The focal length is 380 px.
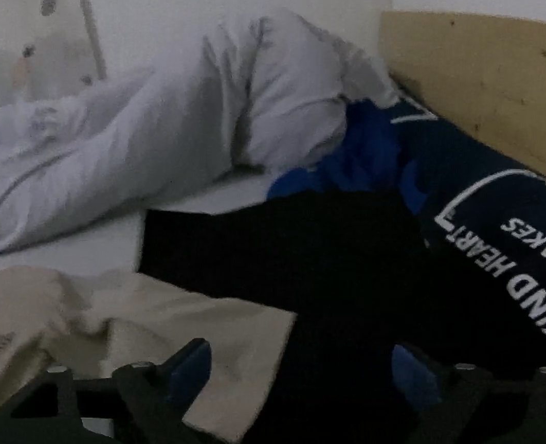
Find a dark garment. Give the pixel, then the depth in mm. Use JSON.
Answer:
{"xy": [307, 260], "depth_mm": 266}

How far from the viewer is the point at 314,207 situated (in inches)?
11.52

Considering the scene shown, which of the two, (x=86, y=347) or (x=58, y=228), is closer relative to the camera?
(x=86, y=347)

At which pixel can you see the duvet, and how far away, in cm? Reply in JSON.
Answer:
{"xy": [183, 136], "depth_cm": 78.1}

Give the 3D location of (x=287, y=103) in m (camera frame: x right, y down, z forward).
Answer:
(0.028, -0.251, 0.800)

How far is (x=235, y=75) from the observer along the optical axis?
785 mm

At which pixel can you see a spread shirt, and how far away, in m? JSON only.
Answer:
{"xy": [50, 321], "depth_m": 0.494}

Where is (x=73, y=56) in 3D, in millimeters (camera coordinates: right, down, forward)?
(-684, -574, 1120)

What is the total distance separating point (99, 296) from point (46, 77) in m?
0.991

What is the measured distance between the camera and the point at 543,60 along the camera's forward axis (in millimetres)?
549

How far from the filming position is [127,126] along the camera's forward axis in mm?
740

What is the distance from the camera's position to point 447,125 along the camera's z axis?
0.786 metres

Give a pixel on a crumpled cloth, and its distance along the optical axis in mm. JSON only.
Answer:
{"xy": [358, 157], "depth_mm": 772}

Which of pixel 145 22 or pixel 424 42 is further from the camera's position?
pixel 145 22

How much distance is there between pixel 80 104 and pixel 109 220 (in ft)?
1.144

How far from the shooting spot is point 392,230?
27.7 centimetres

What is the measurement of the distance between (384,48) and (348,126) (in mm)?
576

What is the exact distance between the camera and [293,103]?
79.6 cm

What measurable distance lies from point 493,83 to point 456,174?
30.6 cm

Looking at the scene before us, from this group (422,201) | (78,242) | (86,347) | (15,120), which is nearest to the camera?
(86,347)

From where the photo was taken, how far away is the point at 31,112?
86.1cm
